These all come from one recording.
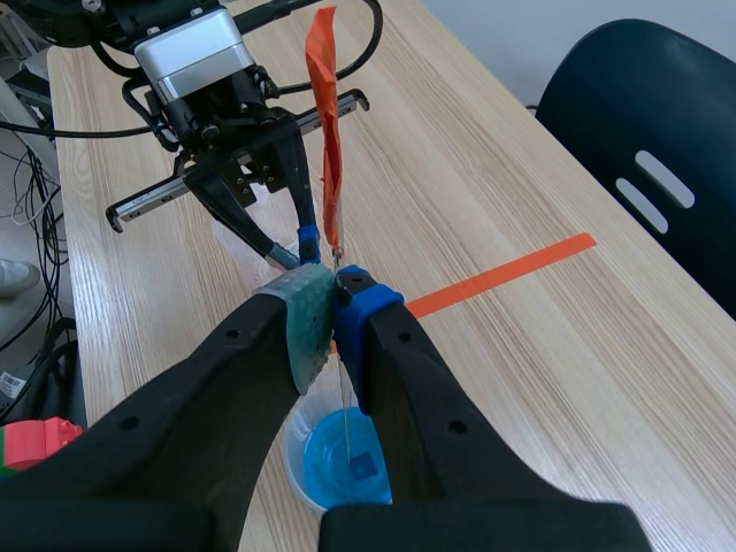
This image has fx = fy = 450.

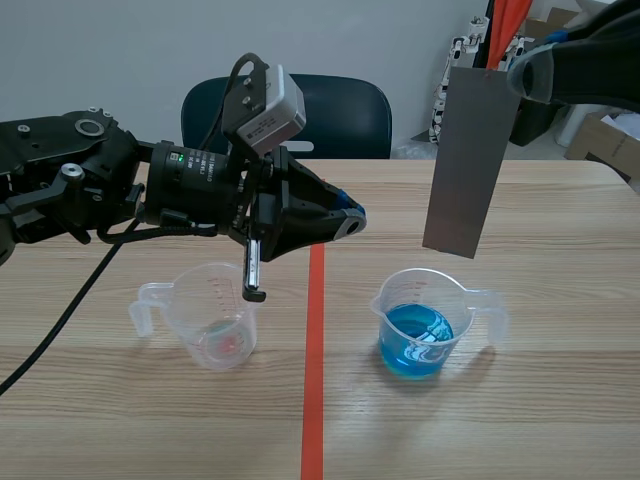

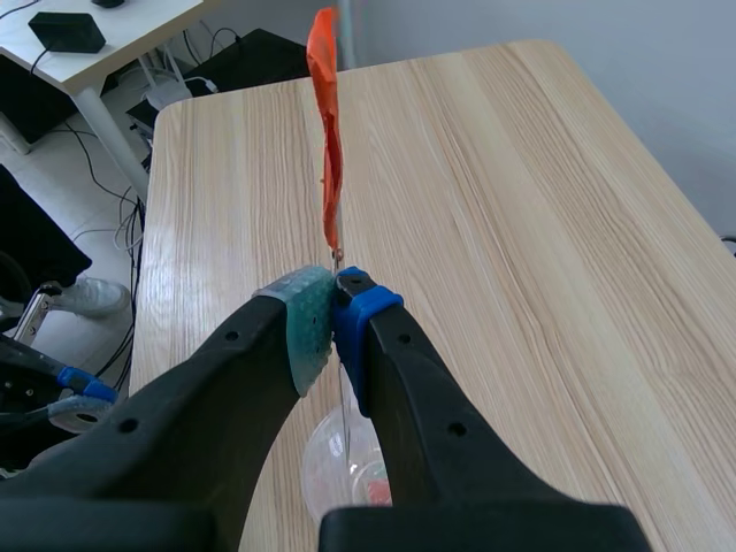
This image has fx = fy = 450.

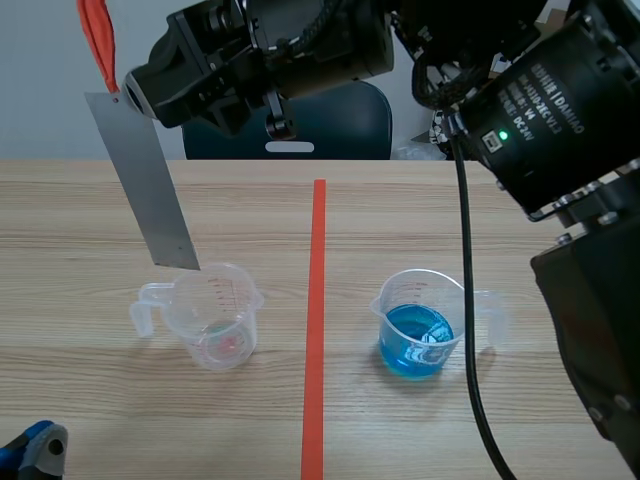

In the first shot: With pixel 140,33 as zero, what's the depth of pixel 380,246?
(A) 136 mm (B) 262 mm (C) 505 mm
(B)
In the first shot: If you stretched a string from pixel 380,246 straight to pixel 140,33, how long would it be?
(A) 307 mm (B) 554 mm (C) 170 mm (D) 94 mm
(A)
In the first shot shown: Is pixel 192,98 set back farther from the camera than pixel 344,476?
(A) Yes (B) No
(B)
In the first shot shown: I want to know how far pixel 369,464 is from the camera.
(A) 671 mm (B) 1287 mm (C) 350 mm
(C)
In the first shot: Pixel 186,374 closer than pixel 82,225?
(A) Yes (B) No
(A)
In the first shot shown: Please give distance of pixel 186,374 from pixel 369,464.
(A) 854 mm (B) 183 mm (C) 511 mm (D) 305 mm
(D)
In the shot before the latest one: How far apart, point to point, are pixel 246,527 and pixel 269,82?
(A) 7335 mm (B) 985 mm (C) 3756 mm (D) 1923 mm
(B)
